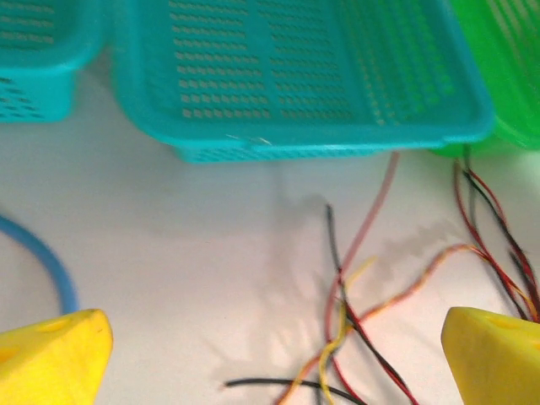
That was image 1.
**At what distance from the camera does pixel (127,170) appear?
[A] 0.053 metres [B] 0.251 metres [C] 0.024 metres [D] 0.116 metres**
[B]

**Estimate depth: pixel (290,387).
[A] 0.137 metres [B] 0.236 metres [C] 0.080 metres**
[B]

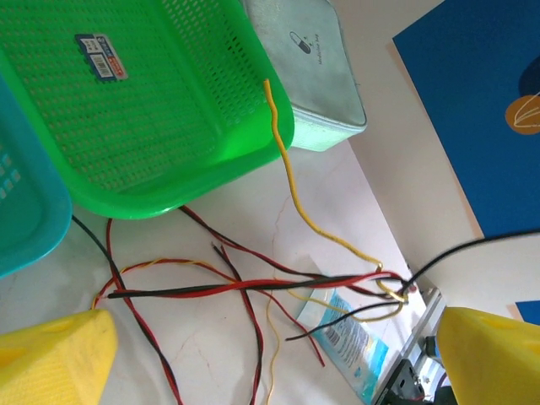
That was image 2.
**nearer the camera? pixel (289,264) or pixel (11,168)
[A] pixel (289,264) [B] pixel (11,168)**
[B]

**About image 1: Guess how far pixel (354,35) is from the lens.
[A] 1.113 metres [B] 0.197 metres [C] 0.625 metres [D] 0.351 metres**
[D]

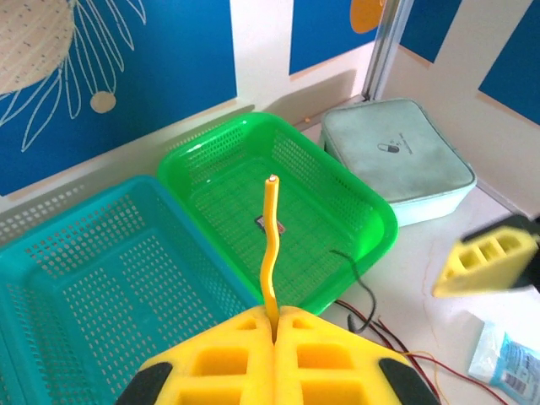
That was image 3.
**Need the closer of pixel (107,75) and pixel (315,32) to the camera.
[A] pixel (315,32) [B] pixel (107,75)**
[B]

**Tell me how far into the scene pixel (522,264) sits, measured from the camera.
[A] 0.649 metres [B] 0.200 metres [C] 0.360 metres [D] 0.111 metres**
[B]

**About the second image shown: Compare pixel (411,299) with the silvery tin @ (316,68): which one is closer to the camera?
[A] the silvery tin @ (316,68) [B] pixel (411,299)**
[A]

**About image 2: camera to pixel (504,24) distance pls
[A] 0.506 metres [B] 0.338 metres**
[A]

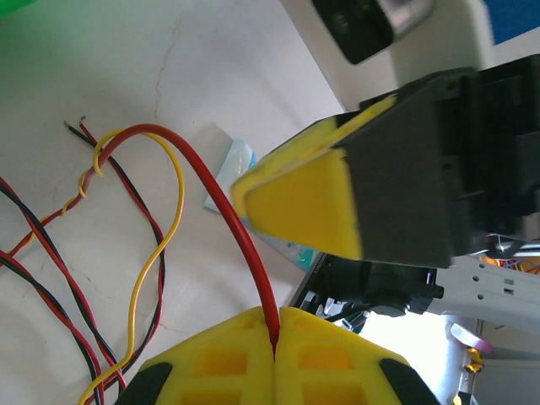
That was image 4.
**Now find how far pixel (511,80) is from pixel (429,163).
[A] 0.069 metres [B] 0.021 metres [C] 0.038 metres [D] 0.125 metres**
[C]

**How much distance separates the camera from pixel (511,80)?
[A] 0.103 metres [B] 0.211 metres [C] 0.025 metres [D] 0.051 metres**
[A]

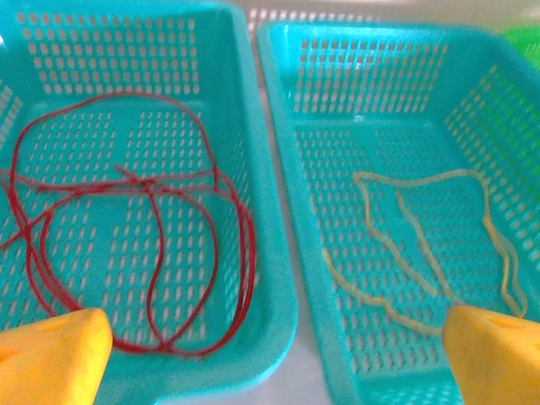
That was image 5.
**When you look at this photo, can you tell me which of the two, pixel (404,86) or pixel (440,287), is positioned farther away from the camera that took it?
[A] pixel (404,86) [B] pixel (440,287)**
[A]

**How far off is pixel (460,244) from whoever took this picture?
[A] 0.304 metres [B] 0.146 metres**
[A]

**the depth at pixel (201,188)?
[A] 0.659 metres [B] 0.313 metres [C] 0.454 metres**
[B]

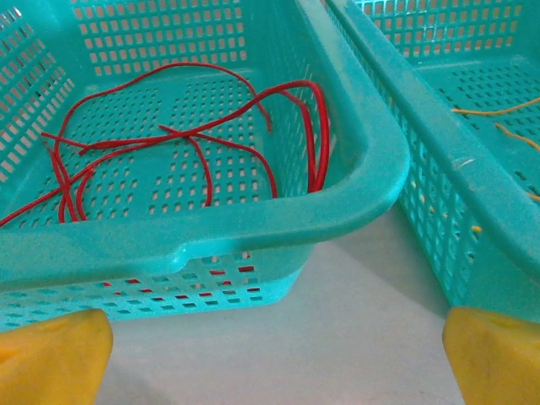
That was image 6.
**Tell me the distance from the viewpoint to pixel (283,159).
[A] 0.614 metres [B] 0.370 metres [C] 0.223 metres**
[C]

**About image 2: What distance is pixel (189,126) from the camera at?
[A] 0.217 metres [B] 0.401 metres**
[B]

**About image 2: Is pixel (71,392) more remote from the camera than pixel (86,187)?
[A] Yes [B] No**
[B]

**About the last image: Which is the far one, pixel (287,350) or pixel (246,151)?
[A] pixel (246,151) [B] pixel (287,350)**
[A]

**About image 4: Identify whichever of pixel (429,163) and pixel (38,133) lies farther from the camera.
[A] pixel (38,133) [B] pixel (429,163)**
[A]

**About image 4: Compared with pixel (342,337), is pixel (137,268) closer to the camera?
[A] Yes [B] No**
[B]

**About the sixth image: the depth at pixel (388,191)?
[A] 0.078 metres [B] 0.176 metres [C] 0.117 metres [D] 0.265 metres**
[A]

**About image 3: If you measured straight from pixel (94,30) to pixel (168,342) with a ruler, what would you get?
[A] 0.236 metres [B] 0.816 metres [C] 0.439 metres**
[C]

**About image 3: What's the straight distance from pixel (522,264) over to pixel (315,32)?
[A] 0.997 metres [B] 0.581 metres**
[B]

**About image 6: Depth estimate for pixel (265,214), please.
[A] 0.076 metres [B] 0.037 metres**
[A]

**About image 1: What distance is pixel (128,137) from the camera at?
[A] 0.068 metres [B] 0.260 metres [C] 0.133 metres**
[B]

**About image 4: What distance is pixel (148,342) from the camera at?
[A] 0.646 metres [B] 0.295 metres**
[B]

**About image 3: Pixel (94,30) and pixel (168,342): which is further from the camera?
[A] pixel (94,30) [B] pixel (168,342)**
[B]

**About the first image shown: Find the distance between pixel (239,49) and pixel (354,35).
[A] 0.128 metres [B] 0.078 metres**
[A]

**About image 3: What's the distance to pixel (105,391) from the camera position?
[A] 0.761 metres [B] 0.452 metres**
[B]

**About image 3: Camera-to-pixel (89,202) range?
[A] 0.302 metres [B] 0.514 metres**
[B]

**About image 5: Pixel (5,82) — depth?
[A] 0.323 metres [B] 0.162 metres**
[A]

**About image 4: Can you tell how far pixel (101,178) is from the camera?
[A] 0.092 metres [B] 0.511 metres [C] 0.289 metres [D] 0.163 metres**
[C]

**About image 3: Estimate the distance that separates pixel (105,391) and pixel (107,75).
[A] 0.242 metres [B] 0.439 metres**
[B]

